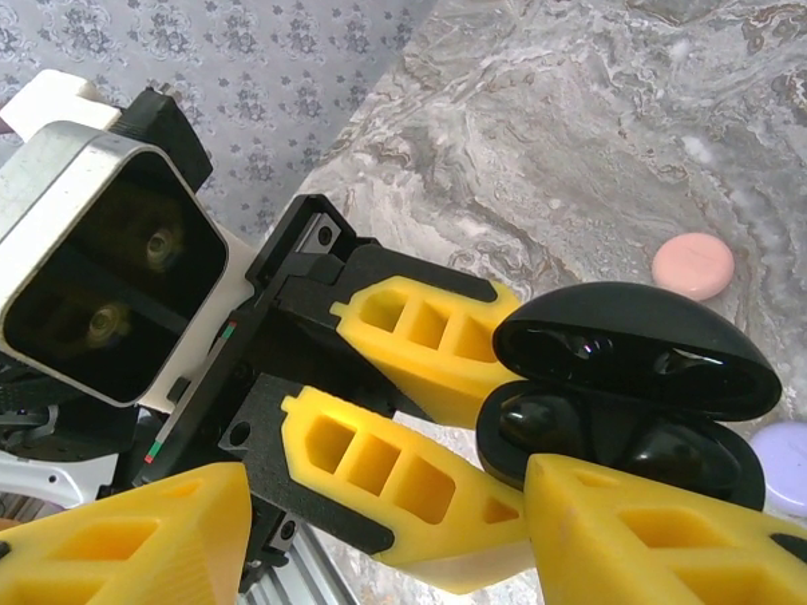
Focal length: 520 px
> Report the distance the black earbuds near 540,424 lies ahead of the fingertips along the gripper's heading.
About 0.6 centimeters along the axis.
> lateral offset of the black earbuds near 540,424 from the gripper fingers?
Maybe 2.8 centimeters right.
> Along the gripper frame's vertical axis, how far is the black earbuds near 540,424 from where the gripper points?
I'd say 0.8 centimeters up.
